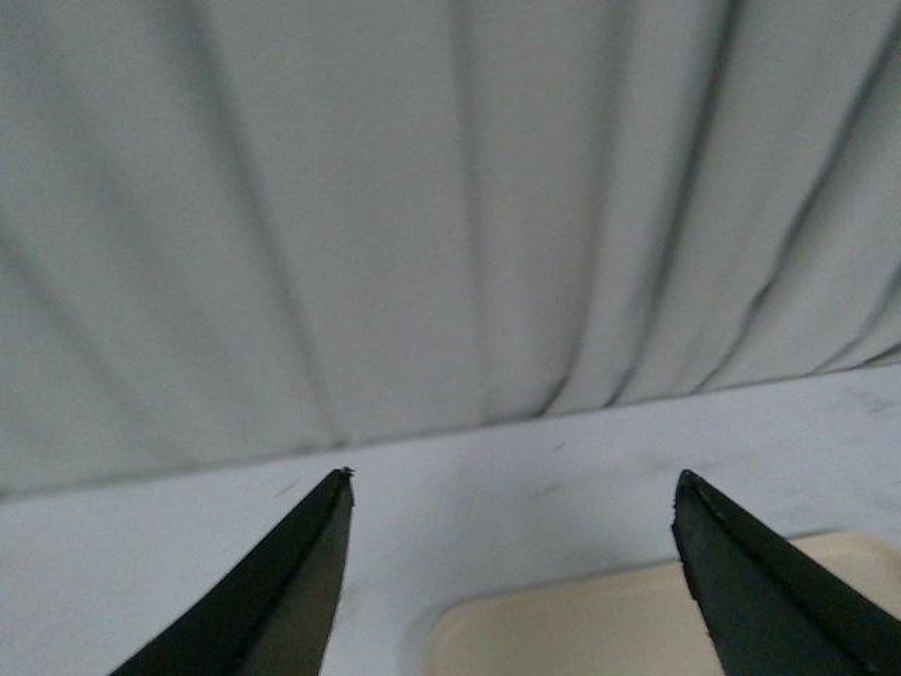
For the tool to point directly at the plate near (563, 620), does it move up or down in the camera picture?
down

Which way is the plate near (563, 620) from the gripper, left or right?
right

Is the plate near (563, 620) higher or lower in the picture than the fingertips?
lower

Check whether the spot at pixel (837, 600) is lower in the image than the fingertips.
yes

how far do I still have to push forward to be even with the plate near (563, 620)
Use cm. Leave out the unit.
13.7

